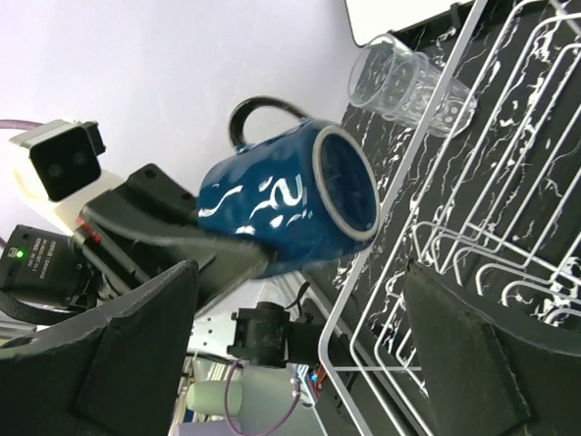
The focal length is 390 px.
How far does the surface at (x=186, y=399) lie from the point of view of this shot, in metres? about 0.870 m
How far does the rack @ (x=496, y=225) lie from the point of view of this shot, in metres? about 0.386 m
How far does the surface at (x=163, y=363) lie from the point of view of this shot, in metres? about 0.113 m
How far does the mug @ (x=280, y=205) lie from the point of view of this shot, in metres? about 0.190 m
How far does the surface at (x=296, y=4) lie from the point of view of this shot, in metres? about 0.715 m
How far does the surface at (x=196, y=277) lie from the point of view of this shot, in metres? about 0.149 m
